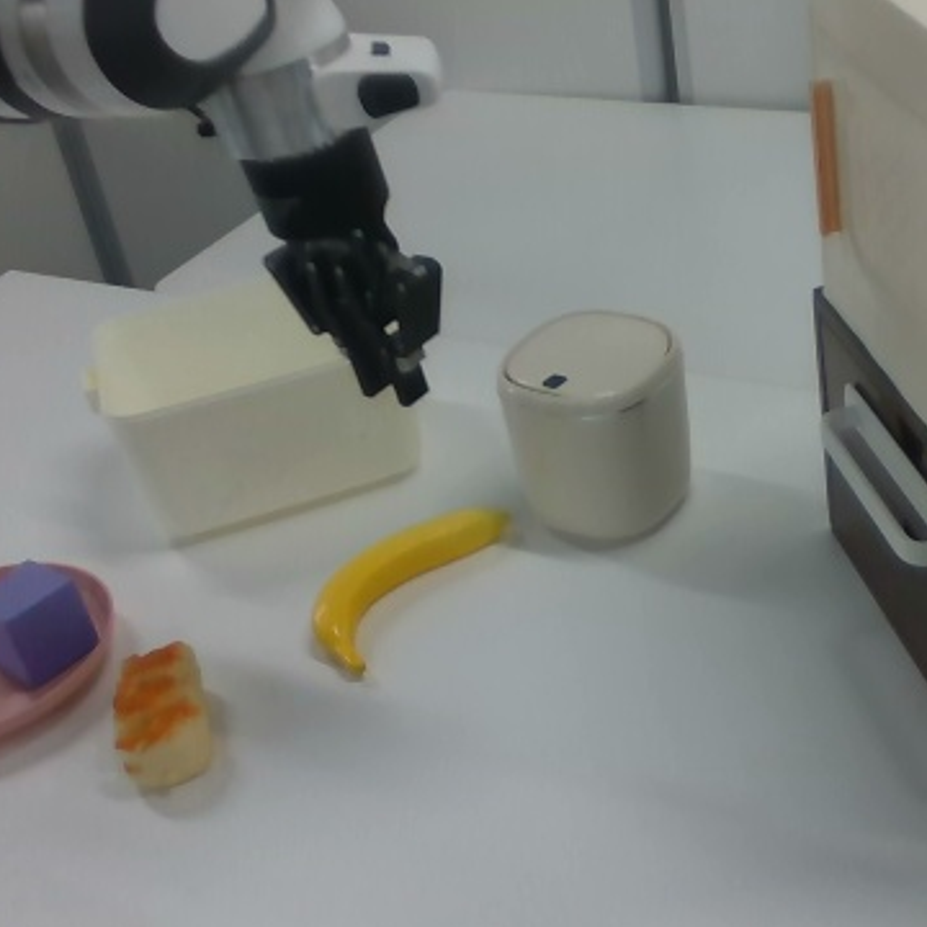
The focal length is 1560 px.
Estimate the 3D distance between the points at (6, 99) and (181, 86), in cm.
10.0
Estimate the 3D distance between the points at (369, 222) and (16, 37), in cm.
21.6
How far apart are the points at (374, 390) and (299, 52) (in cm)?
23.6
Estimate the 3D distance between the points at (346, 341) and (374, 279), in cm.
7.0
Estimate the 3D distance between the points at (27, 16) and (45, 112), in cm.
6.2
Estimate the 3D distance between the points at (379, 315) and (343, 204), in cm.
7.7
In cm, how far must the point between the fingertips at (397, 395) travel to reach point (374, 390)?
1.7
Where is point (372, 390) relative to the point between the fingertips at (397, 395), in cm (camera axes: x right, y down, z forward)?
-1.7, -0.3, 0.4
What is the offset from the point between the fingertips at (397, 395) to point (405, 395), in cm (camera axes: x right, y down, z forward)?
0.8, 0.1, -2.4
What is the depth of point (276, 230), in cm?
89.0
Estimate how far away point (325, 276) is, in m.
0.933
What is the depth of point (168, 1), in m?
0.733
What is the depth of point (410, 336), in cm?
91.5
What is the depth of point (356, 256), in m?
0.904
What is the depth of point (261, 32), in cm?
79.1
